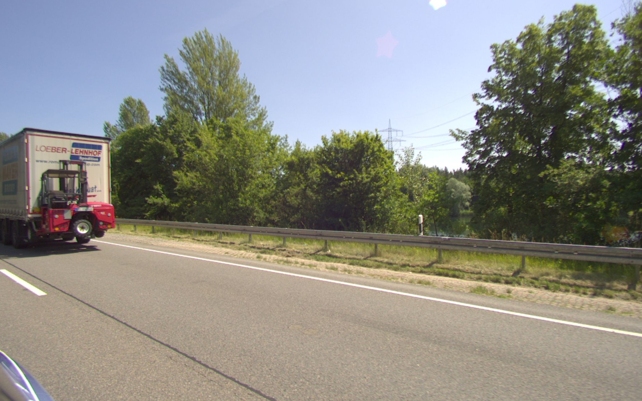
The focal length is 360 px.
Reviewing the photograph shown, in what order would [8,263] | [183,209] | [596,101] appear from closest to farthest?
[8,263], [596,101], [183,209]

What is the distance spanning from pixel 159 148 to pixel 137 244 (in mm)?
20842

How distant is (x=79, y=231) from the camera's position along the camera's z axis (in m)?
9.85

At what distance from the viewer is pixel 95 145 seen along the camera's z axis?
37.5 ft

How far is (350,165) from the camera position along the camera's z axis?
18.1 metres

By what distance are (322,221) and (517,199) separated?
28.9 feet

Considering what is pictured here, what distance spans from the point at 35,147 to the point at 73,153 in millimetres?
944

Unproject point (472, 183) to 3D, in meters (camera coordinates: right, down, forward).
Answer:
(6.92, -0.77, 16.57)

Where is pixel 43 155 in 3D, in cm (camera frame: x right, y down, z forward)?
(-821, -129, 1023)

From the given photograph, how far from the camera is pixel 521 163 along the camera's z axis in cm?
1401

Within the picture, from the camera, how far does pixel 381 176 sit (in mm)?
15988

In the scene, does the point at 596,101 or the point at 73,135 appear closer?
the point at 73,135

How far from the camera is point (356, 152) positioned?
17138 mm

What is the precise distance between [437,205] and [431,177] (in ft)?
6.55

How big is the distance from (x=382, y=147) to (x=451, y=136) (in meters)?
3.15

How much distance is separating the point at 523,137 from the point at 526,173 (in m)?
2.60

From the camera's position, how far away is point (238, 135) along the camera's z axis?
21838 millimetres

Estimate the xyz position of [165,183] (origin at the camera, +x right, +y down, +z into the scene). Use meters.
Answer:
(-15.70, -1.64, 35.51)

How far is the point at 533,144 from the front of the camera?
15.4 metres

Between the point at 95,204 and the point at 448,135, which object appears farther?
the point at 448,135

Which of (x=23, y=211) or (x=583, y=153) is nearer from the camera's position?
(x=23, y=211)

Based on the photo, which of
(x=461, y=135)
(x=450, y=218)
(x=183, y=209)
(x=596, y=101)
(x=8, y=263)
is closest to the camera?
(x=8, y=263)

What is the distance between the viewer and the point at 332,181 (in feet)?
56.3
